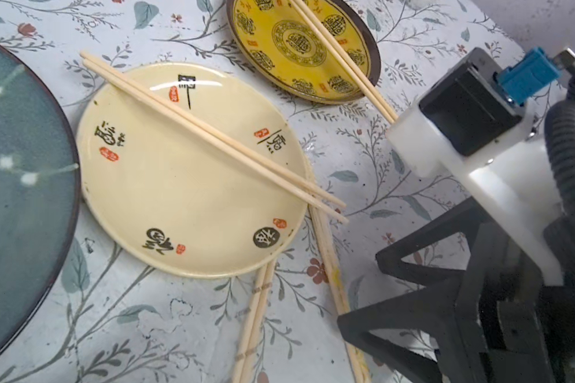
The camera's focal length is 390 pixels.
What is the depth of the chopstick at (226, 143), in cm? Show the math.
Real span ≈ 17.7 cm
Opposite edges: (82, 59), (320, 198)
Span in pixels = sqrt((320 - 82)^2 + (198 - 59)^2) = 276 px
Distance = focal length * real span / span in pixels = 390 * 17.7 / 276 = 25.0 cm
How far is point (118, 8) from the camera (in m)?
0.31
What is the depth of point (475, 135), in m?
0.15
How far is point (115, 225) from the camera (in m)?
0.21
